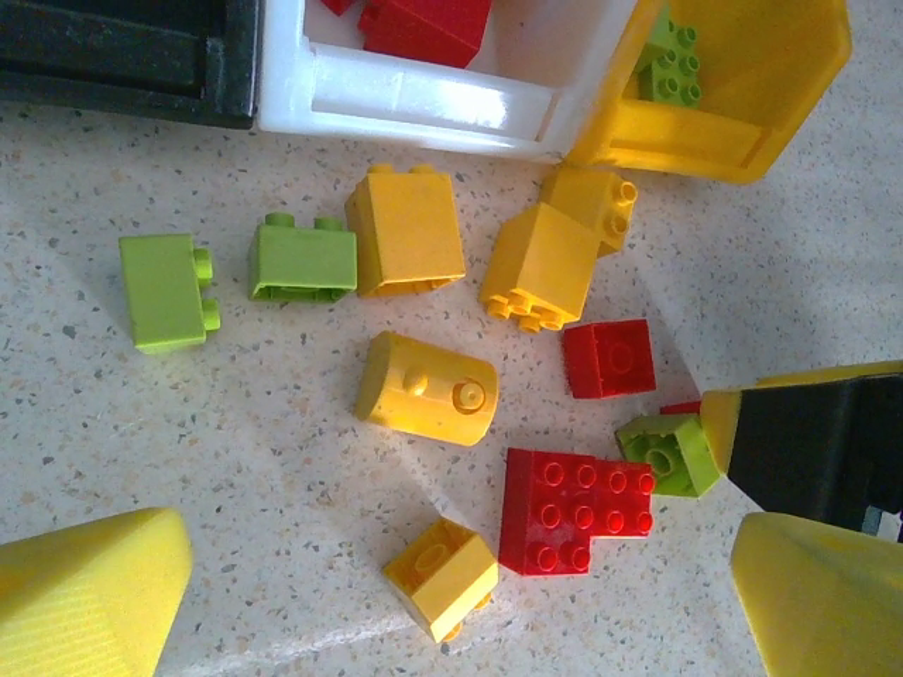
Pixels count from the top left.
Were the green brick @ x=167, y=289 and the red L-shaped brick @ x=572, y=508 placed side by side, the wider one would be the red L-shaped brick.
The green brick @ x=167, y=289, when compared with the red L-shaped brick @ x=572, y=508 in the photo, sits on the left.
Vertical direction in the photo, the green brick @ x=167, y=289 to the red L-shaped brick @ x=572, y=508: down.
